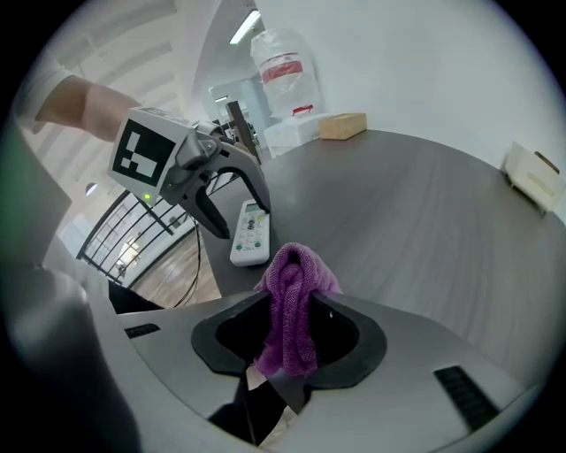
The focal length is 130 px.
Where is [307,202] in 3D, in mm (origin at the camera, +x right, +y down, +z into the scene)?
(35, -38, 231)

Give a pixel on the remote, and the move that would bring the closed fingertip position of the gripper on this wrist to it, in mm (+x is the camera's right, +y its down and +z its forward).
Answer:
(249, 234), offset (-44, -38, 71)

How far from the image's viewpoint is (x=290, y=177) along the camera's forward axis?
12.54 inches

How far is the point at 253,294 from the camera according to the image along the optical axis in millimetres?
90

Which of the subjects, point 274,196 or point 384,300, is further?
point 274,196

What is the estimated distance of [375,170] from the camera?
0.251 meters

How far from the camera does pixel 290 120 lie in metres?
0.548

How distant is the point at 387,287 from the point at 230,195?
0.376m

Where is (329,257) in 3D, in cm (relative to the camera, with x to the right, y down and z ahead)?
(4.9, 3.9, 14.8)

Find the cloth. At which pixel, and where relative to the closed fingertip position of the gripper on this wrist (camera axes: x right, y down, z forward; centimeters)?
(291,301), offset (1.0, 0.3, -1.8)

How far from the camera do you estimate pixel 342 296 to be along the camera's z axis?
0.268ft

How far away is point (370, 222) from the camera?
16.5 cm

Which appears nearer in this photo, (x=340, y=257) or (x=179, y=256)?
(x=340, y=257)

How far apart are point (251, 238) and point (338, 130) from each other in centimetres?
51.7

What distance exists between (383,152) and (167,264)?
2.278 metres

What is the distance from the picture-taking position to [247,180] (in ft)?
0.532

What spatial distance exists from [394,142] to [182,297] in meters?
1.795

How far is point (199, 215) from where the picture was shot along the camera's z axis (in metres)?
0.163

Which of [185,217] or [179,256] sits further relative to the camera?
[185,217]
